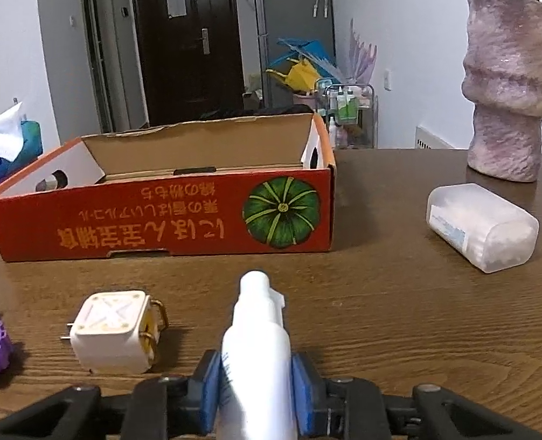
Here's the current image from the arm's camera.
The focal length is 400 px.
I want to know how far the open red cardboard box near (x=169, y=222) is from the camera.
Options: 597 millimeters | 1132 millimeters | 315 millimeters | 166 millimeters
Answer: 315 millimeters
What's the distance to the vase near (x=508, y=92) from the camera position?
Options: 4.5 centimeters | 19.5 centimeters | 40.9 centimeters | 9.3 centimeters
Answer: 40.9 centimeters
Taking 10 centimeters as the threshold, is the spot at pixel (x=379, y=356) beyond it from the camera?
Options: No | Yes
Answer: Yes
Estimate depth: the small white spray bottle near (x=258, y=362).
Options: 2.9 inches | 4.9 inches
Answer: 4.9 inches
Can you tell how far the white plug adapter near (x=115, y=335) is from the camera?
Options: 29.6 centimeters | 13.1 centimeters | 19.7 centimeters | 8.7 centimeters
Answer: 19.7 centimeters
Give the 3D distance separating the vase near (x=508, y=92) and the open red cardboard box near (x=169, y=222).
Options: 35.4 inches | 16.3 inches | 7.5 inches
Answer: 16.3 inches
